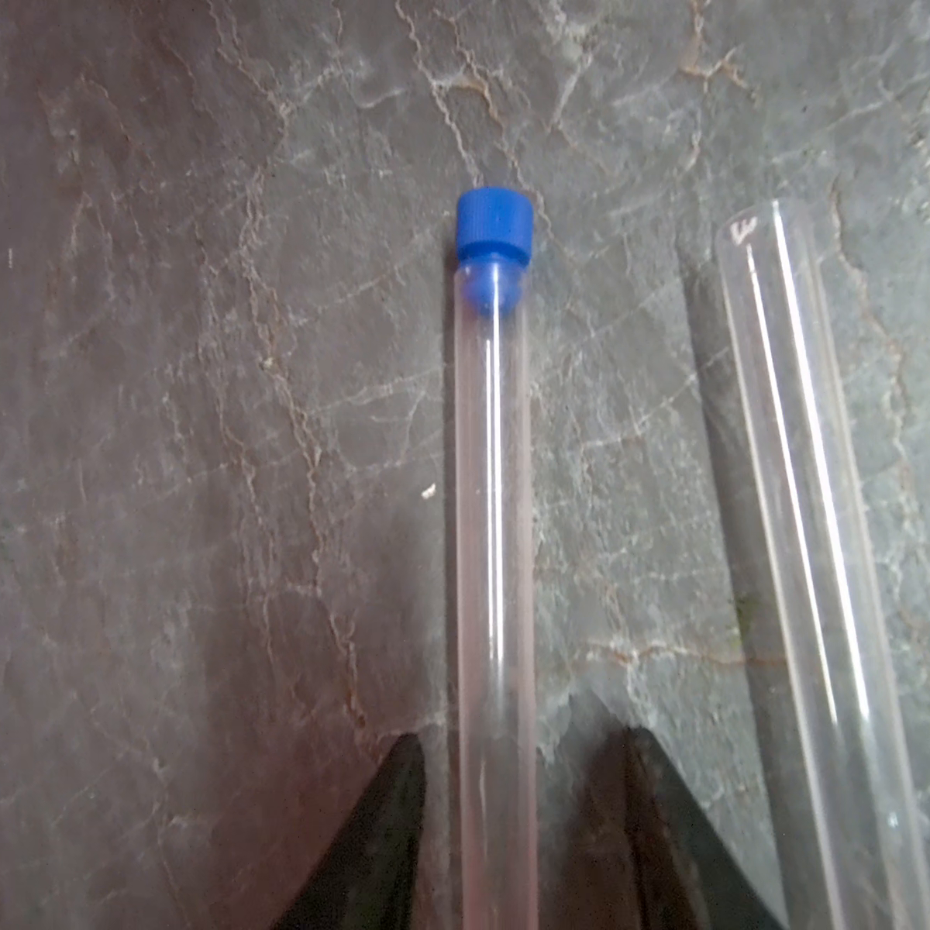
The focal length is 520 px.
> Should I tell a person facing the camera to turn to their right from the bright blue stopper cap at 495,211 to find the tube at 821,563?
no
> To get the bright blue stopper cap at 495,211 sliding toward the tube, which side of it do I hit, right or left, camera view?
left
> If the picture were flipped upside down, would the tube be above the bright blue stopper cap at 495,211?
yes
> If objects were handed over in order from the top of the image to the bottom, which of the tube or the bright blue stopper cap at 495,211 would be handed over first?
the bright blue stopper cap
